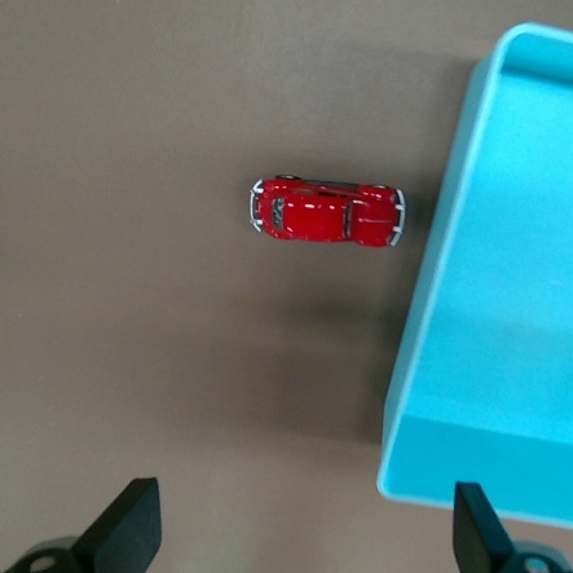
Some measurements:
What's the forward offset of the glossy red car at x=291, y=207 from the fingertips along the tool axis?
The fingertips would draw level with the glossy red car at x=291, y=207 after a forward move of 7.9 in.
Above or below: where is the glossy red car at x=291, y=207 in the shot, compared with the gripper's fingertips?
The glossy red car at x=291, y=207 appears above the gripper's fingertips in the shot.
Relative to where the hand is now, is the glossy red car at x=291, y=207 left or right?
The lateral correction needed for the glossy red car at x=291, y=207 is to the left.
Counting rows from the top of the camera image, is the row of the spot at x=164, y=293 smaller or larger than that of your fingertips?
The row number is smaller for the spot at x=164, y=293.
